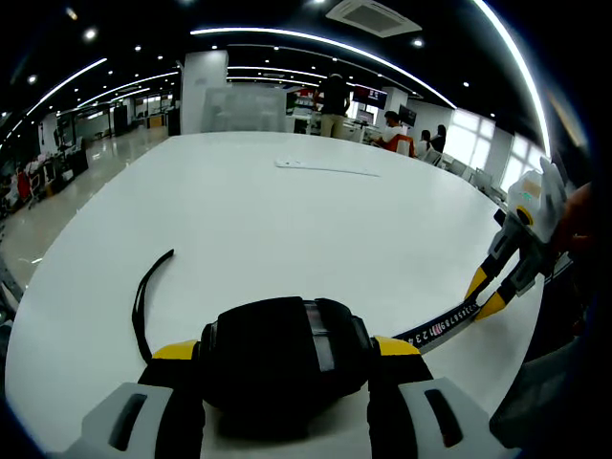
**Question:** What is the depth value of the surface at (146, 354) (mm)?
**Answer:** 107 millimeters.

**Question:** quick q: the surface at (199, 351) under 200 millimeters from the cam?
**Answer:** Yes.

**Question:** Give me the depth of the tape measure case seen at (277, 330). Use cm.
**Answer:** 7.2 centimeters.

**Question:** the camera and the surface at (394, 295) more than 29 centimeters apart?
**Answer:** No.

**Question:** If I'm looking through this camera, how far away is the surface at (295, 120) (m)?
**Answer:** 3.653 meters.

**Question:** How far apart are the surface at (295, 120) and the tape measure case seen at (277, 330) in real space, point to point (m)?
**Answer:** 4.402 meters.

